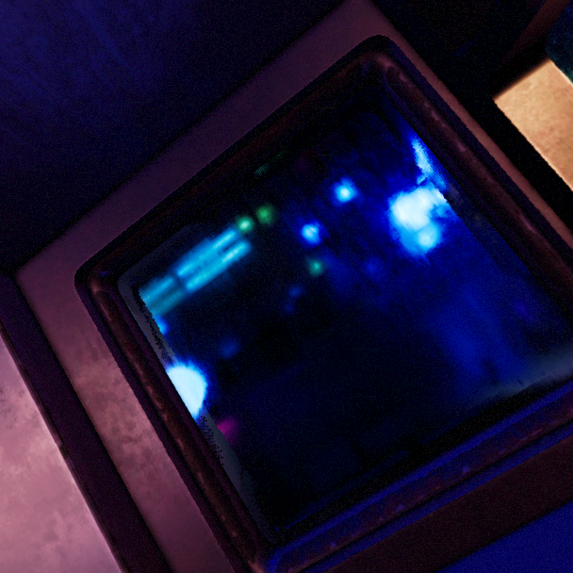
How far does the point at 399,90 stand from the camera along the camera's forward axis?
36.8 inches

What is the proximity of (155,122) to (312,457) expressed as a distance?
1141 mm

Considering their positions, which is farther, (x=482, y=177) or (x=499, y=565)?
(x=482, y=177)

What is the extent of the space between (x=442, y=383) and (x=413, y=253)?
1.36 ft

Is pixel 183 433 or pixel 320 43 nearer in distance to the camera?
pixel 320 43

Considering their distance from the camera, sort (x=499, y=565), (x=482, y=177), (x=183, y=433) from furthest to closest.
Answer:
1. (x=183, y=433)
2. (x=482, y=177)
3. (x=499, y=565)

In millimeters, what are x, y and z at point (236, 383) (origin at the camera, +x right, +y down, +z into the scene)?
(-177, 339, 1044)

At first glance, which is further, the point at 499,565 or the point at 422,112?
the point at 422,112

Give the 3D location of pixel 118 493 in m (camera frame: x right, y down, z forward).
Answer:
(-0.49, 0.61, 0.87)

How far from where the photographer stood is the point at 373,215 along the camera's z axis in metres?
1.00

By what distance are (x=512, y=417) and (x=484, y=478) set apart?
0.22 meters

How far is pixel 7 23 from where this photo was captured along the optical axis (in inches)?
23.3

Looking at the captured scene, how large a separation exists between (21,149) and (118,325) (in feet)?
1.83

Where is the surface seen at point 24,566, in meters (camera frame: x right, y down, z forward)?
(-0.72, 0.77, 0.81)

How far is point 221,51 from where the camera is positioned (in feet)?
2.68

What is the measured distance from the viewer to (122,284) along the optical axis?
1.14 metres

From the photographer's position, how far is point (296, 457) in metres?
0.99

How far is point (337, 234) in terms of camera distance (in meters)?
1.02

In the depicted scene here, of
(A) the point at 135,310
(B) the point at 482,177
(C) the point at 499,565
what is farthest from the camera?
(A) the point at 135,310

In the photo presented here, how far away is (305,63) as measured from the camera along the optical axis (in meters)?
0.89

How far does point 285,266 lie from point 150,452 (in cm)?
71

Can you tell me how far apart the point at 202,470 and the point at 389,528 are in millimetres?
569

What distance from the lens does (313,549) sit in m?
0.88
